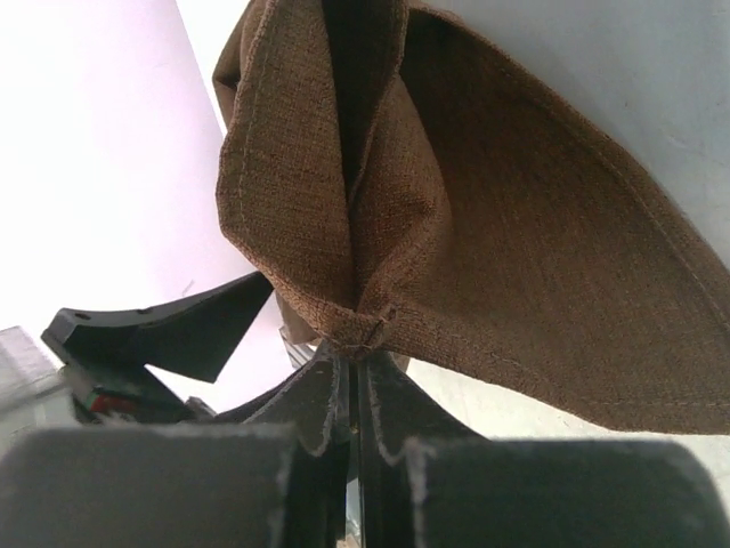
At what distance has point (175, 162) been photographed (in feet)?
2.341

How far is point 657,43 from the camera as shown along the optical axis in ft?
0.441

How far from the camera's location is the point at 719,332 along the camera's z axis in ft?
0.451

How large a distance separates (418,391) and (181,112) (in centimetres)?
71.8

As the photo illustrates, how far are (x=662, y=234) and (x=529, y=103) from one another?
0.201 ft

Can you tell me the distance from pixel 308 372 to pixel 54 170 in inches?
27.55

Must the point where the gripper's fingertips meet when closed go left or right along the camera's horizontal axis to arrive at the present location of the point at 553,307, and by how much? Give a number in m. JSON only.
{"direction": "right", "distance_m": 0.061}

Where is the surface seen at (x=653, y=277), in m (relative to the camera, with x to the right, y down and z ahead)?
(0.086, 0.001, 0.146)

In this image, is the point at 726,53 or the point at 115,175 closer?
the point at 726,53

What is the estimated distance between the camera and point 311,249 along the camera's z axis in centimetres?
12.8

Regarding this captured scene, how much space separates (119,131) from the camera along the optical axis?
676 millimetres

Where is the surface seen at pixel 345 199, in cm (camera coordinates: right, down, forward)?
(-0.5, -2.0, 13.3)

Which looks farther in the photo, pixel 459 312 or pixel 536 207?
pixel 536 207

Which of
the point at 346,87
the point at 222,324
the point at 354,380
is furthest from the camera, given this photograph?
the point at 222,324

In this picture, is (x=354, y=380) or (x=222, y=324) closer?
(x=354, y=380)

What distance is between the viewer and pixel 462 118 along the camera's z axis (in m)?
0.184

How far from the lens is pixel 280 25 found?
0.121m

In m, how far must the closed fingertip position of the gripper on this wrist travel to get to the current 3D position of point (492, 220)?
0.062

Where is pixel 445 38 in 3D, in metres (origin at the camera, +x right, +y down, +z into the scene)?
(0.030, -0.088, 0.183)

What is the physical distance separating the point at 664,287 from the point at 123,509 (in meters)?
0.155

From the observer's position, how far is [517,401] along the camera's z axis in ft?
0.877

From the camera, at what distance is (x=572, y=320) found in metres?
0.149

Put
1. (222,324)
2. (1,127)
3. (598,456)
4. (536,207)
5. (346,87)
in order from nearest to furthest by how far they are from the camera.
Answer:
(598,456) → (346,87) → (536,207) → (222,324) → (1,127)

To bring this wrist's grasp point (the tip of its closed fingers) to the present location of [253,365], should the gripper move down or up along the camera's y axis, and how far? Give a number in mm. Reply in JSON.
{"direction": "down", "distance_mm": 138}

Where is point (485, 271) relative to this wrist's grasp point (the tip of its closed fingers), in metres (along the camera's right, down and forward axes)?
(0.042, -0.018, 0.010)

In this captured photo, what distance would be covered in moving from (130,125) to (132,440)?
75.1 centimetres

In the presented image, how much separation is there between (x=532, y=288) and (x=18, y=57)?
72.7cm
